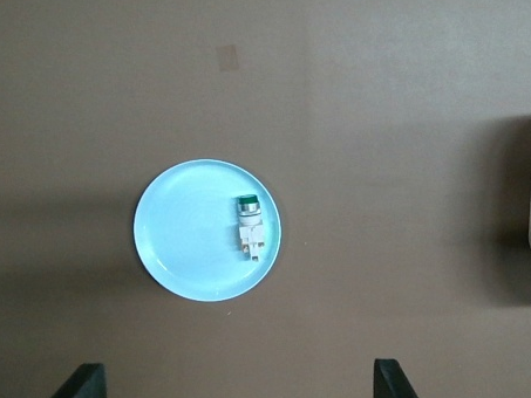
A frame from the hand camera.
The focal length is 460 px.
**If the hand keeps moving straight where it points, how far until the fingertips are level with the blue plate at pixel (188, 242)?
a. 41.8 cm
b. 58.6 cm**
a.

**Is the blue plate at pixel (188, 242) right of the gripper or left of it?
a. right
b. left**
b.

